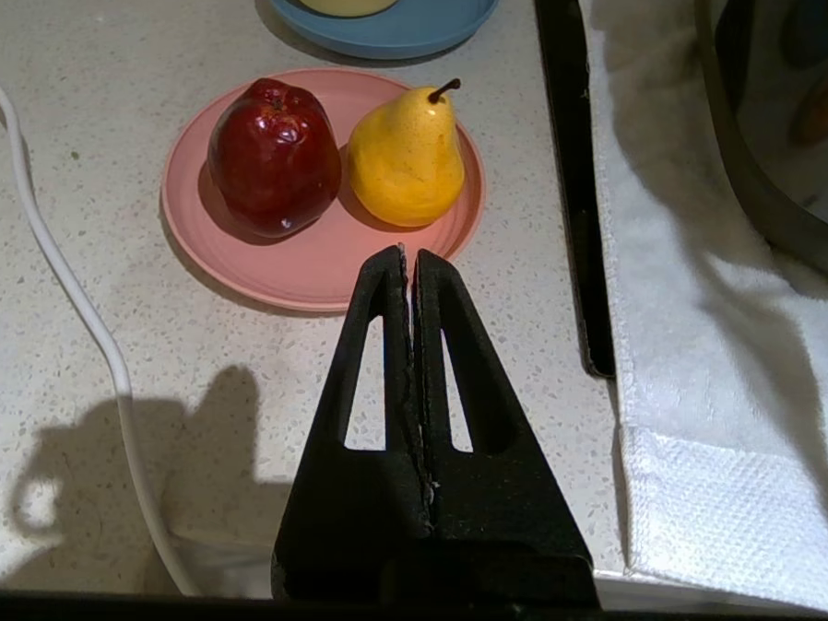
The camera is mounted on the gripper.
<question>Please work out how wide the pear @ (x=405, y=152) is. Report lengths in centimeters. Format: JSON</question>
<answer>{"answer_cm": 6.2}</answer>
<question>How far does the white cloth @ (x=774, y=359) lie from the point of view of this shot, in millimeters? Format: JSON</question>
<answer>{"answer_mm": 321}</answer>
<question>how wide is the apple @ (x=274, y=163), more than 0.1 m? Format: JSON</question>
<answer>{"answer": false}</answer>
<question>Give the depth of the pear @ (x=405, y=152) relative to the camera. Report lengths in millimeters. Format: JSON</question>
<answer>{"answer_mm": 320}</answer>
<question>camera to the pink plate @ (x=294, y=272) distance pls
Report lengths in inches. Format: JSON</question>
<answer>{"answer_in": 13.4}</answer>
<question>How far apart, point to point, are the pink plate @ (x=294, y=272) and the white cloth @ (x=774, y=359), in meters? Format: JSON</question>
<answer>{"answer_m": 0.266}</answer>
